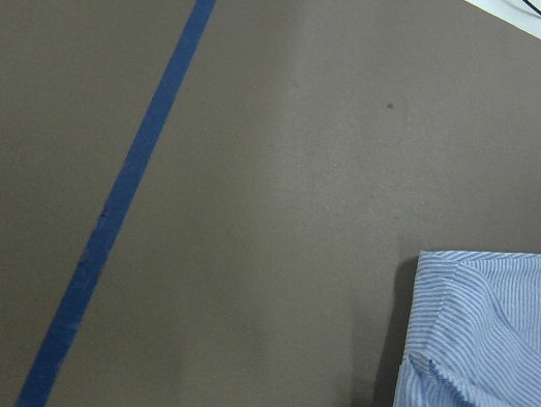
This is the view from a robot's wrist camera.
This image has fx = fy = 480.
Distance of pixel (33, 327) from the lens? 19.3 cm
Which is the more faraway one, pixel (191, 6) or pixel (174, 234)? Pixel (191, 6)
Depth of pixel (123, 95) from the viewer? 24.0 cm
